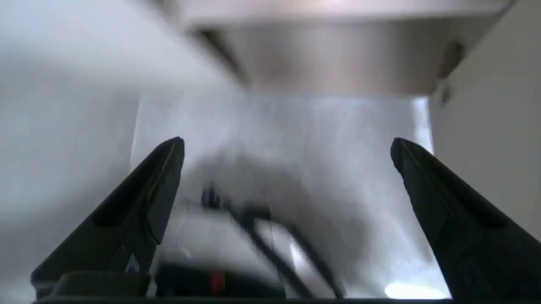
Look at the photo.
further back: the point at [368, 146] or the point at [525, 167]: the point at [368, 146]
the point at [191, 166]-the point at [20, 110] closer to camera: the point at [20, 110]
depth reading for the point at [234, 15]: 38.1 centimeters
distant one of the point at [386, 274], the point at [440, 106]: the point at [386, 274]
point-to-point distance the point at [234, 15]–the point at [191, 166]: 54.1 centimeters
